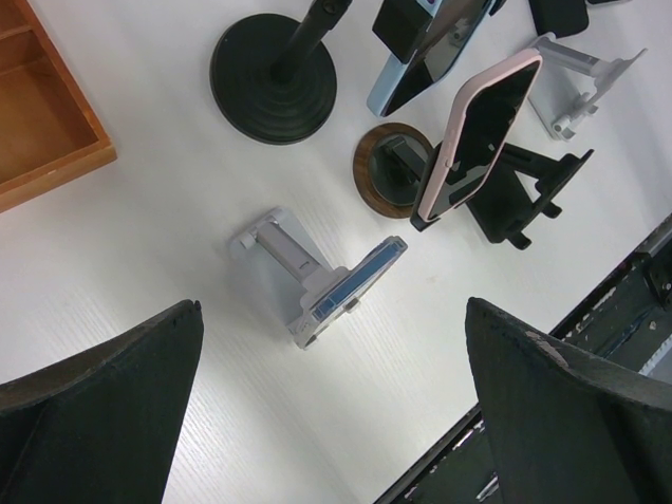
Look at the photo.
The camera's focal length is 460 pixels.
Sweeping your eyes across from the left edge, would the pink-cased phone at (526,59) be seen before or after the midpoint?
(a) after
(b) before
a
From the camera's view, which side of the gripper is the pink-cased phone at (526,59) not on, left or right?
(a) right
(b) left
b
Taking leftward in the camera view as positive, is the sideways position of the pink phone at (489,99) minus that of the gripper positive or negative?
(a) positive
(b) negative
b
